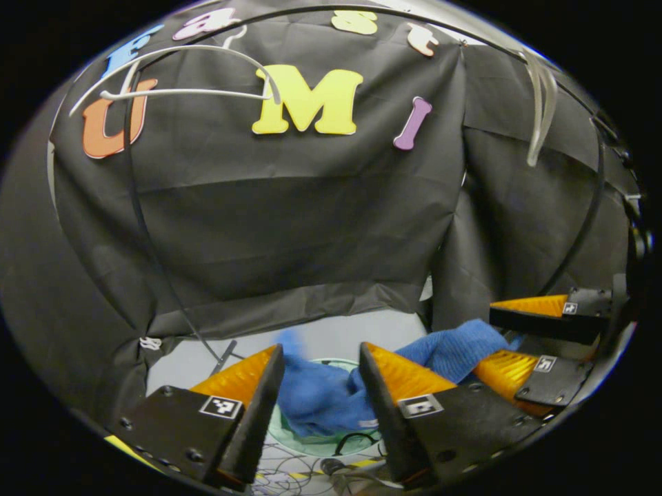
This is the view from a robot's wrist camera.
Which sits in front relative to the camera, point x=374, y=311 or point x=160, y=145? Return JSON.
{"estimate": "point x=160, y=145"}

Which sits in front relative to the camera, point x=322, y=120 or point x=480, y=251? Return JSON.
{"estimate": "point x=322, y=120"}

Which sits in front relative to the camera, point x=189, y=213 or point x=472, y=158? Return JSON.
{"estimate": "point x=189, y=213"}

How far off is point x=189, y=213 from point x=472, y=158? [centimeters] Return JSON.
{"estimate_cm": 114}

